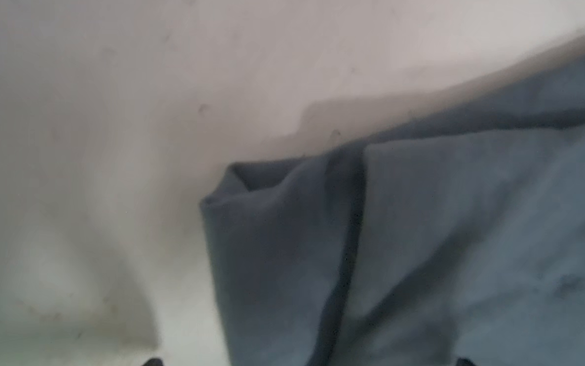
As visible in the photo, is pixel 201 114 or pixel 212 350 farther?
pixel 212 350

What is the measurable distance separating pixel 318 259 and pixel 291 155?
2.8 centimetres

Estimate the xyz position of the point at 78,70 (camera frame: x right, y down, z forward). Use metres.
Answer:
(-0.050, -0.025, 0.081)

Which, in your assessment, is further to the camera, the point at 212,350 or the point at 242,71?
the point at 212,350

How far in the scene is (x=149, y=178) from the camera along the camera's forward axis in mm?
91

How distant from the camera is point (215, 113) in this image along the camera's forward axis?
88mm

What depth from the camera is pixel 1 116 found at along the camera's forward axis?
0.267ft

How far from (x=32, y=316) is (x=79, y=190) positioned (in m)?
0.039

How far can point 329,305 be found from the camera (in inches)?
3.77

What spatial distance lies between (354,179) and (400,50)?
0.035 metres

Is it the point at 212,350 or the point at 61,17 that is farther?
the point at 212,350

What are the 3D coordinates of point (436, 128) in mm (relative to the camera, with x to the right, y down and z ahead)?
(42, -15, 95)

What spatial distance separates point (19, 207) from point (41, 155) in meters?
0.015

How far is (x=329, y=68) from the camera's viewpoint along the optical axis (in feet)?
0.289

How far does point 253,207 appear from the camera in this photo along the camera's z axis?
8.9 centimetres

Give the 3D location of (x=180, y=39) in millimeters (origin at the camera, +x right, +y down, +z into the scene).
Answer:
(-27, -32, 82)

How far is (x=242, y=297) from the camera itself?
0.093 metres

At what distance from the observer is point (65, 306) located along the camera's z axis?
9.8 centimetres

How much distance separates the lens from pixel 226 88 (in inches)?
3.40

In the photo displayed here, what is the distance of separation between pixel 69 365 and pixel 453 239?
0.391 feet

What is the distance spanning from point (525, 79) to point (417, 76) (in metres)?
0.034
